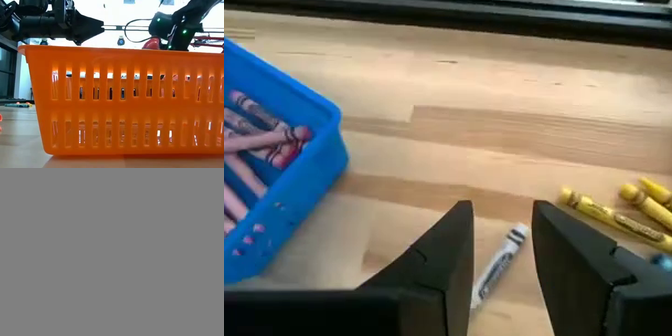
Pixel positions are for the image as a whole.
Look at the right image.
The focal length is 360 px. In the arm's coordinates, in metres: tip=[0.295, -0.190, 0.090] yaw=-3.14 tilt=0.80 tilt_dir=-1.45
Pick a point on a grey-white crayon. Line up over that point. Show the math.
Grey-white crayon: at (499, 264)
Going straight down, the gripper lands at: (514, 261)
Gap right in the picture ≈ -0.008 m
Gap up in the picture ≈ -0.002 m
Picture right, in the arm's axes = (cos(yaw), sin(yaw)) = (cos(-3.14), sin(-3.14)) = (-1.000, -0.002)
Picture up, in the arm's axes = (-sin(yaw), cos(yaw)) = (0.002, -1.000)
Move = gap right × picture right + gap up × picture up = -0.008 × (-1.000, -0.002) + (-0.002) × (0.002, -1.000) = (0.008, 0.002) m
New position = tip + move = (0.295, -0.190) + (0.008, 0.002) = (0.303, -0.188) m
Distance to move = √(0.008² + 0.002²) = 0.008 m
Already lined up (within 0.02 m)? 0.008 < 0.02, so yes
